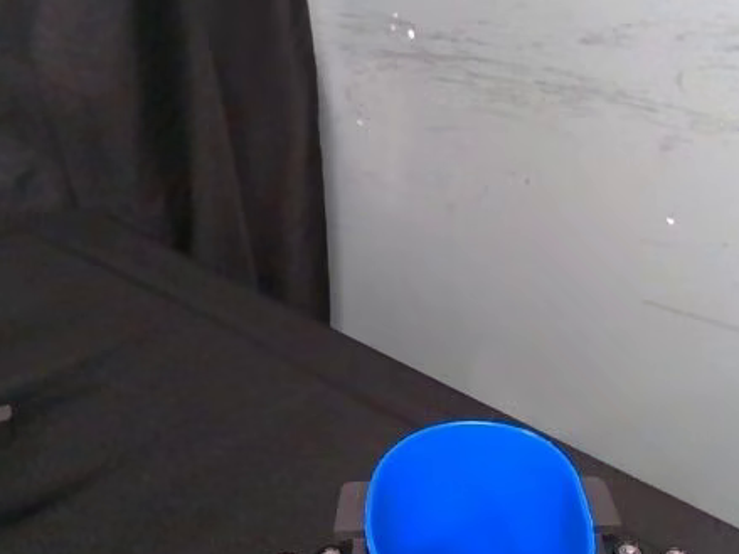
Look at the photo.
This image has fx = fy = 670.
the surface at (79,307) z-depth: 58cm.
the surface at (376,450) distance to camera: 40cm.
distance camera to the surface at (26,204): 78cm.
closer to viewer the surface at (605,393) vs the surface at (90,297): The surface at (90,297).
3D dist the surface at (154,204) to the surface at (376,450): 53cm.
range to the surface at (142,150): 79cm.
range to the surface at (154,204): 82cm.
